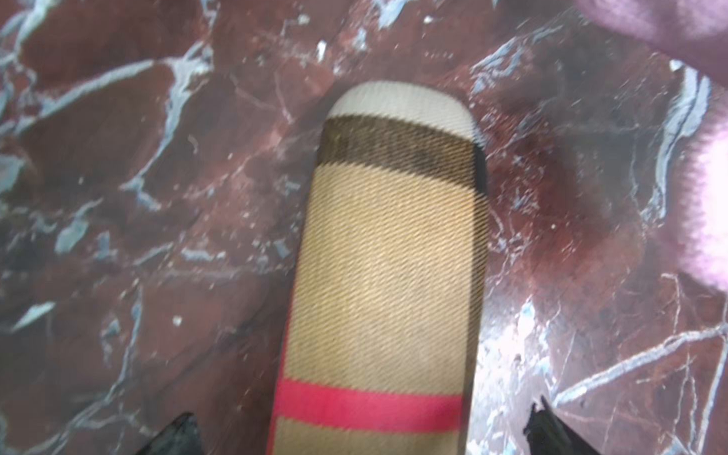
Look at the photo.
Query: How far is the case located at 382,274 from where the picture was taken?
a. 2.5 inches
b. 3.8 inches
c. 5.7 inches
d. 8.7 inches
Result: b
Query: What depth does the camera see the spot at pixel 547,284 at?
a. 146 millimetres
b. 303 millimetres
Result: a
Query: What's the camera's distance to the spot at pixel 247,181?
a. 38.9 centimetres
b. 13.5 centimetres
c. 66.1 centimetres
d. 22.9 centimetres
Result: b
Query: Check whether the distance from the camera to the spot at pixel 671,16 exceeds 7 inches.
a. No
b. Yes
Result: a
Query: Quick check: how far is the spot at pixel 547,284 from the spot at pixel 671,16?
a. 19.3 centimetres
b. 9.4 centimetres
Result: b
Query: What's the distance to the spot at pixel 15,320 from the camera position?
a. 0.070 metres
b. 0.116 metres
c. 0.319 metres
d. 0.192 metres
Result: b
